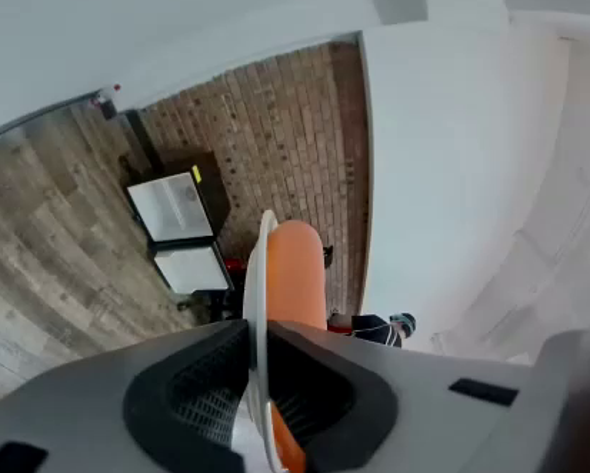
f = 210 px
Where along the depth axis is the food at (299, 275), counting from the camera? 12.3 cm.
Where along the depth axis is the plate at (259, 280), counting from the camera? 10.7 cm.
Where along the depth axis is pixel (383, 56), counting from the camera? 81.4 cm.
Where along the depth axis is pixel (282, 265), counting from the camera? 12.1 cm.
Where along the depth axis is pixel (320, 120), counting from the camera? 115.7 cm.
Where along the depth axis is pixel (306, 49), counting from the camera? 88.7 cm.
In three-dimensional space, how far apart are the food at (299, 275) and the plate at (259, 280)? 2.6 cm.
